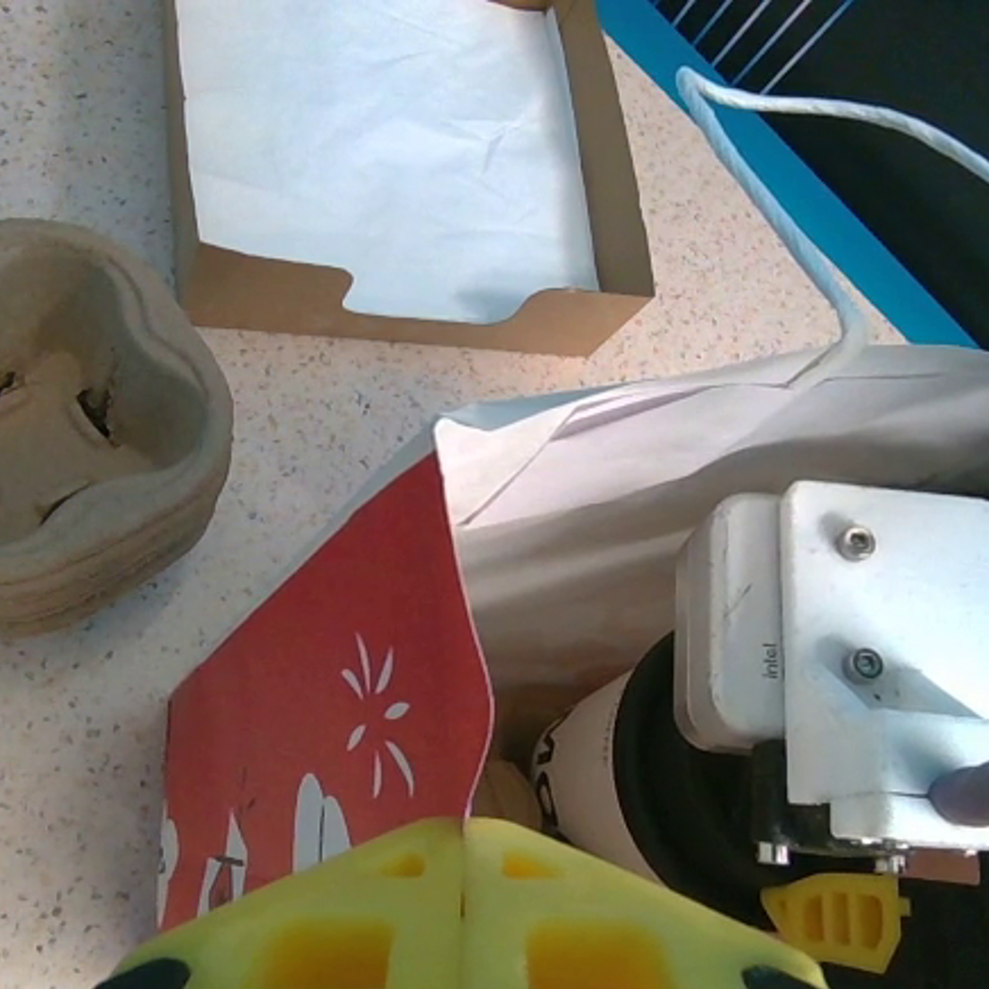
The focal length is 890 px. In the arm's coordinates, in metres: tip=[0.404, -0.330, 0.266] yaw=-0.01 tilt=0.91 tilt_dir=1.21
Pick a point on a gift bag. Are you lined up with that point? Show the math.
Gift bag: pixel (368, 636)
Where the gripper would land if lowered vertically: (179, 873)
Offset right in the image ≈ -0.003 m
Offset up in the image ≈ 0.032 m
Image right, in the arm's axes = (cos(yaw), sin(yaw)) = (cos(-0.01), sin(-0.01)) = (1.000, -0.010)
Image up, in the arm's axes = (-sin(yaw), cos(yaw)) = (0.010, 1.000)
Move = offset right · image right + offset up · image up = -0.003 · (1.000, -0.010) + 0.032 · (0.010, 1.000) = (-0.003, 0.032) m
Goal = tip + move = (0.404, -0.330) + (-0.003, 0.032) = (0.401, -0.298) m
Length of the move = √((-0.003)² + 0.032²) = 0.032 m
Lined up (within 0.02 m)? 0.032 ≥ 0.02, so no
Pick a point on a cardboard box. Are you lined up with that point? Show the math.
Cardboard box: pixel (232, 289)
Where the gripper would land if lowered vertically: (179, 873)
Offset right in the image ≈ -0.009 m, ignoring height (the point only appears right of the landing spot because of the viewpoint)
Offset up in the image ≈ 0.216 m
Image right, in the arm's axes = (cos(yaw), sin(yaw)) = (cos(-0.01), sin(-0.01)) = (1.000, -0.010)
Image up, in the arm's axes = (-sin(yaw), cos(yaw)) = (0.010, 1.000)
Move = offset right · image right + offset up · image up = -0.009 · (1.000, -0.010) + 0.216 · (0.010, 1.000) = (-0.007, 0.216) m
Goal = tip + move = (0.404, -0.330) + (-0.007, 0.216) = (0.397, -0.114) m
Length of the move = √((-0.007)² + 0.216²) = 0.216 m
Lined up (within 0.02 m)? 0.216 ≥ 0.02, so no
